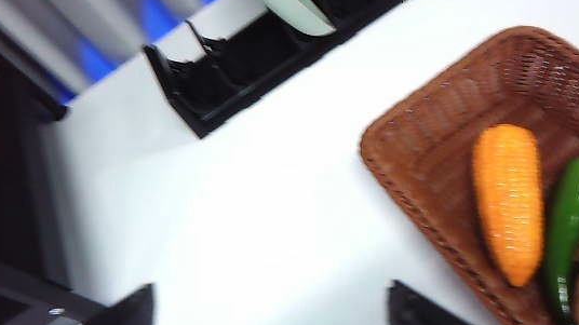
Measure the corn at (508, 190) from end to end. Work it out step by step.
Real size ≈ 13.5 cm
Edges: (504, 124), (514, 286)
Apparent size = √((514 − 504)² + (286 − 124)²) = 162 px
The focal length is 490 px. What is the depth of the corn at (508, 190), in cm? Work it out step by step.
Depth = focal length × real size / apparent size = 490 × 13.5 / 162 = 40.8 cm
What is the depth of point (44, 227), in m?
0.509
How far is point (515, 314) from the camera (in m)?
0.344
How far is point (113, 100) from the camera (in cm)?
73.8
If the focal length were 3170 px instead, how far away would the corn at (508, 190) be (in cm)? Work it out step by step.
Depth = focal length × real size / apparent size = 3170 × 13.5 / 162 = 264.2 cm
